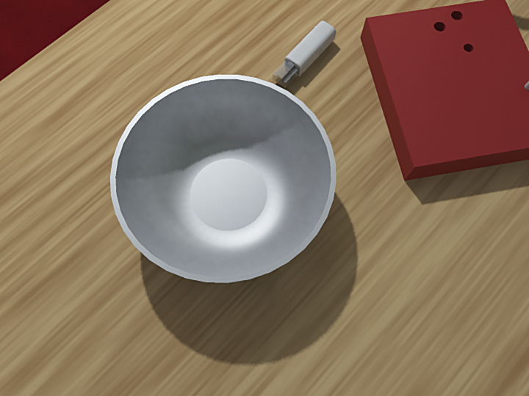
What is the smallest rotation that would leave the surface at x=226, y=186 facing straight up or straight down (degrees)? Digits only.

0

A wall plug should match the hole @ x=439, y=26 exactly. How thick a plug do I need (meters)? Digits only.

0.008

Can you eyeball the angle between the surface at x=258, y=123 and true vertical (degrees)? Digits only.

43

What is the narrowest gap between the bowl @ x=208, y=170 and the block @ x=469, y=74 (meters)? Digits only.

0.056

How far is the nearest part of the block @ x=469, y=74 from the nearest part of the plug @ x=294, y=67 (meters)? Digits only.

0.020

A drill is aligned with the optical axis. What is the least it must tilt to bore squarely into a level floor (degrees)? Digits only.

20

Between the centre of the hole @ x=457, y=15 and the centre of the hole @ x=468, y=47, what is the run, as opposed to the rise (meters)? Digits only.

0.028

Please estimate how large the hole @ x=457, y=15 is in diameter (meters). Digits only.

0.008

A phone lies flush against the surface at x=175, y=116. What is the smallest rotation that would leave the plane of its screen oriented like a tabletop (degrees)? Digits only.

63

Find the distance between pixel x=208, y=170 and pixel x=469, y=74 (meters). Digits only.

0.186

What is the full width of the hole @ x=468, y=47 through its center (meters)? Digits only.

0.007

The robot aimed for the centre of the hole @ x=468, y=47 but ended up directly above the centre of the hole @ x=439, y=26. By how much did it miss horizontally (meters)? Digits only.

0.025

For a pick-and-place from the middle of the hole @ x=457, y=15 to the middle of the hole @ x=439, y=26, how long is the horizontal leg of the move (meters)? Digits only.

0.016

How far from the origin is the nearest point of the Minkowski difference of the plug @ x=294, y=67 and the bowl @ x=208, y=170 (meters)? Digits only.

0.034

